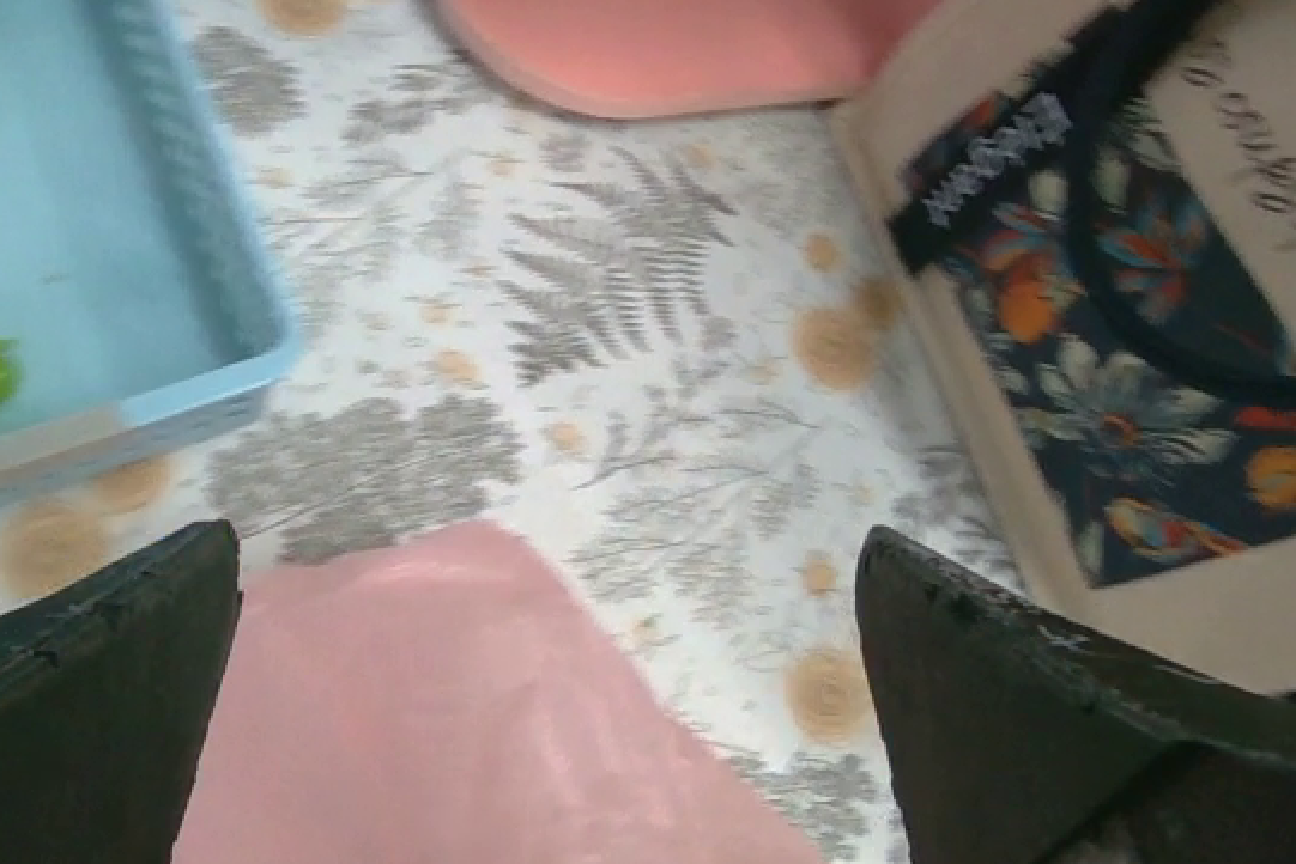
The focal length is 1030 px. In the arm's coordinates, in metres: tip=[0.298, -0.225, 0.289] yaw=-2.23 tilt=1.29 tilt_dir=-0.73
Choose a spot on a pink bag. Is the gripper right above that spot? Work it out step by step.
Pink bag: pixel (410, 680)
Going straight down, the gripper lands at: (414, 677)
Gap right in the picture ≈ -0.001 m
Gap up in the picture ≈ -0.001 m
Picture right, in the arm's axes = (cos(yaw), sin(yaw)) = (cos(-2.23), sin(-2.23)) = (-0.612, -0.790)
Picture up, in the arm's axes = (-sin(yaw), cos(yaw)) = (0.790, -0.612)
Move = gap right * picture right + gap up * picture up = -0.001 * (-0.612, -0.790) + (-0.001) * (0.790, -0.612) = (0.000, 0.001) m
Goal = tip + move = (0.298, -0.225) + (0.000, 0.001) = (0.298, -0.224) m
Distance to move = sqrt(0.000^2 + 0.001^2) = 0.001 m
Lined up (within 0.02 m)? 0.001 < 0.02, so yes
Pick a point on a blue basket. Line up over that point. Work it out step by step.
Blue basket: pixel (22, 161)
Going straight down, the gripper lands at: (414, 677)
Gap right in the picture ≈ -0.159 m
Gap up in the picture ≈ 0.230 m
Picture right, in the arm's axes = (cos(yaw), sin(yaw)) = (cos(-2.23), sin(-2.23)) = (-0.612, -0.790)
Picture up, in the arm's axes = (-sin(yaw), cos(yaw)) = (0.790, -0.612)
Move = gap right * picture right + gap up * picture up = -0.159 * (-0.612, -0.790) + 0.230 * (0.790, -0.612) = (0.279, -0.015) m
Goal = tip + move = (0.298, -0.225) + (0.279, -0.015) = (0.577, -0.240) m
Distance to move = sqrt(0.279^2 + (-0.015)^2) = 0.279 m
Lined up before moving (within 0.02 m)? 0.279 >= 0.02, so no
